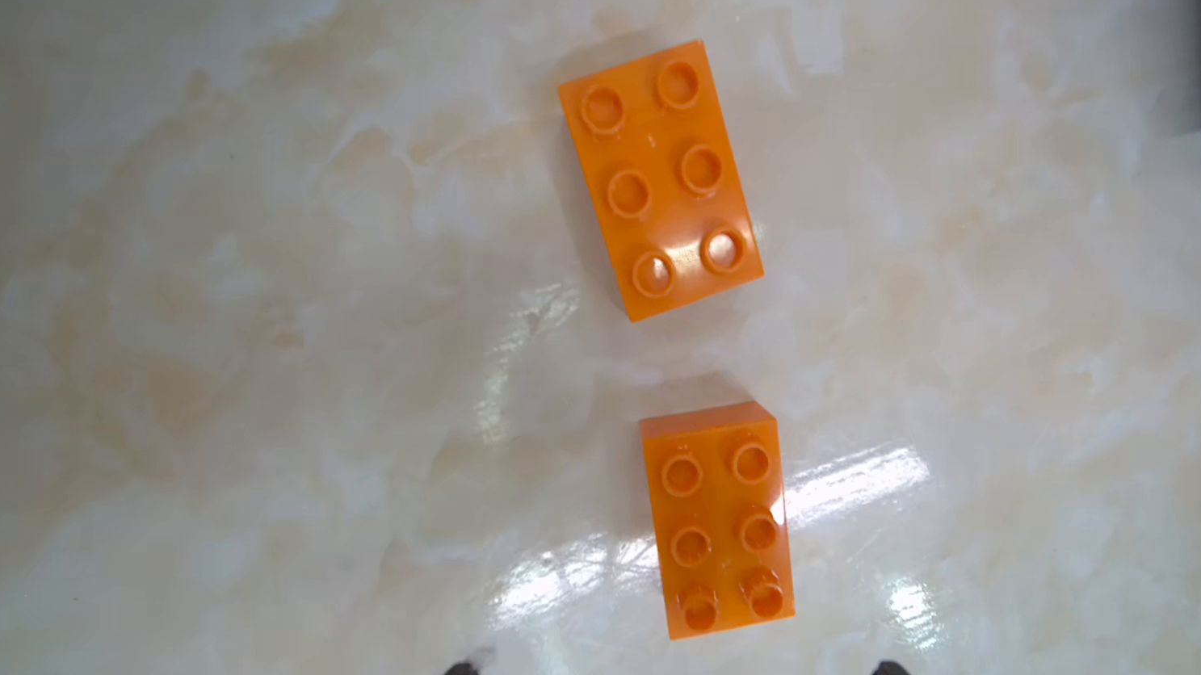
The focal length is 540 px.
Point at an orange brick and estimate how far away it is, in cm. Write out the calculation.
Position in the image: (644, 113)
Endpoints: (593, 203), (734, 159)
Span in the image = sqrt((734 - 593)^2 + (203 - 159)^2) = 148 px
True span: about 3.1 cm
Depth = focal length * true span / span in the image = 540 * 3.1 / 148 = 11.3 cm
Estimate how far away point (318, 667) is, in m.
0.14
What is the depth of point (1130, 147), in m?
0.14
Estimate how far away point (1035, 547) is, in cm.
16.0
